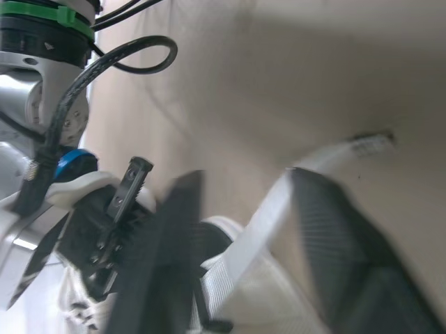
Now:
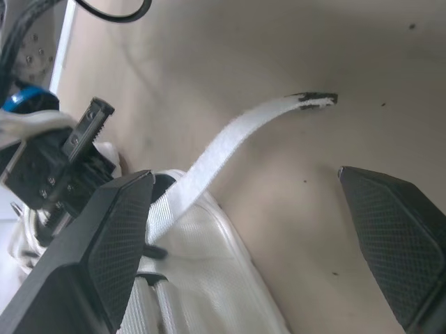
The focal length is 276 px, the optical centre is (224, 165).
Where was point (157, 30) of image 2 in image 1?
[181, 72]
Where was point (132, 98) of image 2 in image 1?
[162, 140]
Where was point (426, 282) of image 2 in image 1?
on the gripper
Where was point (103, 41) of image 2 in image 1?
[126, 86]
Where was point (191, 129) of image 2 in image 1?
[231, 169]
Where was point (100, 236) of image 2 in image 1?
on the gripper
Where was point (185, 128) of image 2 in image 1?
[223, 169]
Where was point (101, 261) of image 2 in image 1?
on the gripper
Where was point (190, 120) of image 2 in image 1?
[228, 161]
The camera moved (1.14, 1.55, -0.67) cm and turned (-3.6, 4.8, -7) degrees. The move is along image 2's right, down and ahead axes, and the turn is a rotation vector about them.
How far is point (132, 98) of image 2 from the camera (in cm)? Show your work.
Same point in image 1: (162, 140)
Lens distortion: small
Corrected for the turn = (162, 140) rotated by (3.6, -4.8, 7) degrees = (141, 113)
Disparity in y = 113 - 98 = 15 px
Pixels from centre = 113 - 165 = -52 px
Depth = (focal length × move down - pixels from centre × move ahead) / disparity = (276 × 1.55 - (-52) × (-0.67)) / 15 = (427.8 - 34.84) / 15 = 392.96 / 15 = 26.2 cm
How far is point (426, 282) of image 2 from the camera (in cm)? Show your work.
Same point in image 1: it moves with the camera, so can't triangulate
Depth ≈ 6.1 cm
